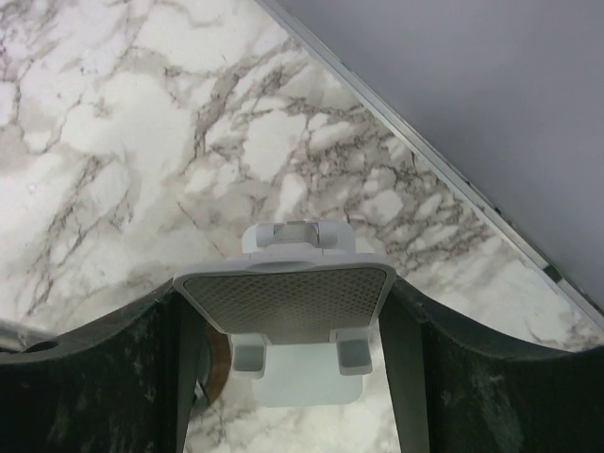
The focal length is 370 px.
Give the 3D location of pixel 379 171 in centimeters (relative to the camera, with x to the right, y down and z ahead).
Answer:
(5.6, -4.3, 27.6)

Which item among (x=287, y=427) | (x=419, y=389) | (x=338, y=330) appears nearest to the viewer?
(x=419, y=389)

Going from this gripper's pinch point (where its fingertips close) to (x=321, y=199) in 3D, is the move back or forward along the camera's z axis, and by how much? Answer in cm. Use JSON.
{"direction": "forward", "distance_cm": 12.5}

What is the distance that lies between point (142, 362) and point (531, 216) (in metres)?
0.277

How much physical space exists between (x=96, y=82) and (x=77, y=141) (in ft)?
0.155

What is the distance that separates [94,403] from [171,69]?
27.1 centimetres

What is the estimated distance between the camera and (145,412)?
0.088 metres

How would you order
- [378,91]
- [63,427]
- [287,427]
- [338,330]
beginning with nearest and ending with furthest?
[63,427] < [338,330] < [287,427] < [378,91]

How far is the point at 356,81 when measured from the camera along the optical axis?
0.285 metres

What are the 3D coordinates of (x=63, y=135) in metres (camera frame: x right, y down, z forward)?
(-0.183, -0.071, 0.277)

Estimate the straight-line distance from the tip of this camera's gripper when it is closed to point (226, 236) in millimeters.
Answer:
134

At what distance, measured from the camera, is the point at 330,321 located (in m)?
0.141

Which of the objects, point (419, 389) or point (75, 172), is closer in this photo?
point (419, 389)

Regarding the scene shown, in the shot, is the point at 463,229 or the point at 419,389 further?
the point at 463,229

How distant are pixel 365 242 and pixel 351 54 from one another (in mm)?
145

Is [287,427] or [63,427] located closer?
[63,427]

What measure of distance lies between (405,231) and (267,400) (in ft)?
0.507

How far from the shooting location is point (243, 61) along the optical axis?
281 millimetres

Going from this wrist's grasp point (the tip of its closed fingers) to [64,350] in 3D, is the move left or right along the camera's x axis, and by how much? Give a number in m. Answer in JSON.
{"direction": "left", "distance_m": 0.039}

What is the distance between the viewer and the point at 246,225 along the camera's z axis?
272mm

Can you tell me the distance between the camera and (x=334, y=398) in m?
0.253

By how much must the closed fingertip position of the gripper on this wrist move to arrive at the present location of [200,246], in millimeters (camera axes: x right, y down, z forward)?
(-71, -7, 122)

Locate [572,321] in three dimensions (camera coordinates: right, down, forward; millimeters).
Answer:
(197, 68, 269)

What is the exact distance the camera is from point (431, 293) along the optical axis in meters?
0.270

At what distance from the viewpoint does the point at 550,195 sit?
246mm

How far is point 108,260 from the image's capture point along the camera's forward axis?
27.1 centimetres

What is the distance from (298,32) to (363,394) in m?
0.279
